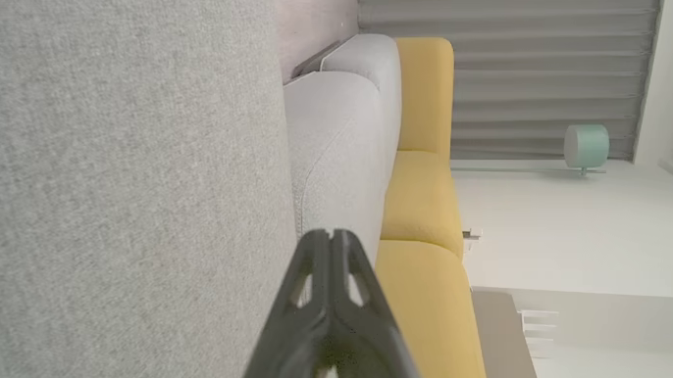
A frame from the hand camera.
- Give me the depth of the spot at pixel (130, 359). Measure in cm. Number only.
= 17.2
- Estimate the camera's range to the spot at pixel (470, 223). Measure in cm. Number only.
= 265.9
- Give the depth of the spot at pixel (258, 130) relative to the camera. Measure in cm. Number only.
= 30.8
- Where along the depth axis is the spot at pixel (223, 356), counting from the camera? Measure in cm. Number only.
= 24.5
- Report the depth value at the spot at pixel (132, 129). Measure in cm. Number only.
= 17.3
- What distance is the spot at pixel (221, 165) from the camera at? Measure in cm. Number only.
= 24.6
